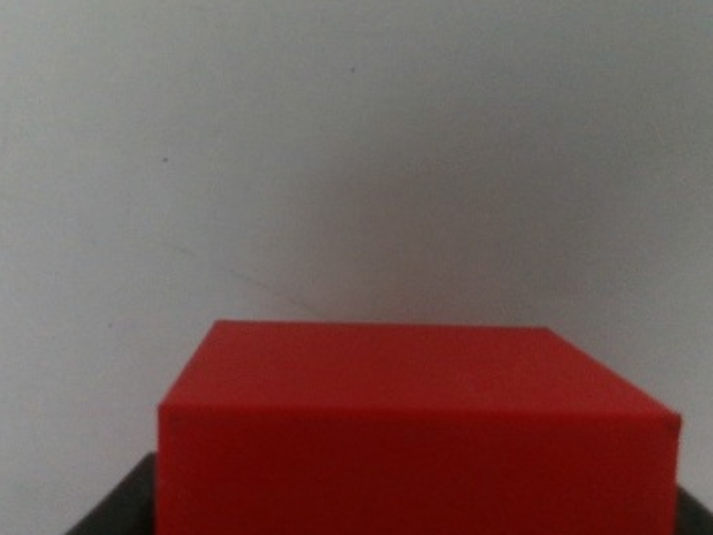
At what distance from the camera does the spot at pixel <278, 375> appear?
roughly 11.1 cm
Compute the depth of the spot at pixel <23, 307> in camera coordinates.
roughly 16.1 cm
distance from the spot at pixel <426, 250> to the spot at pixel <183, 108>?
roughly 4.9 cm
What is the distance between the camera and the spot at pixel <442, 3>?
roughly 15.7 cm
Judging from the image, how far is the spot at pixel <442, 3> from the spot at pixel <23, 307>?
roughly 9.0 cm
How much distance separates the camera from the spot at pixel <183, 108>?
roughly 15.7 cm
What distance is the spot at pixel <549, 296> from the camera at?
roughly 16.3 cm
